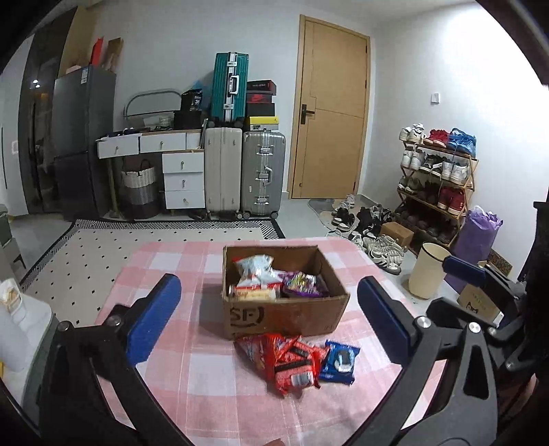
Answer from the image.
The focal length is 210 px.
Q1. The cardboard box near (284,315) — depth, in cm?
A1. 29.7

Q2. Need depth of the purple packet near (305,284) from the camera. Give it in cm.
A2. 35.0

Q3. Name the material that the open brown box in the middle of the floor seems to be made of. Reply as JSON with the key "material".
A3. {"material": "cardboard"}

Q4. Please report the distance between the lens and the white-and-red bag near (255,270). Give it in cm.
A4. 36.3

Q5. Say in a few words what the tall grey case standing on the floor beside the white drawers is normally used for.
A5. carrying belongings when travelling

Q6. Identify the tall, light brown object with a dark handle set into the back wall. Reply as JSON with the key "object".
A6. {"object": "door"}

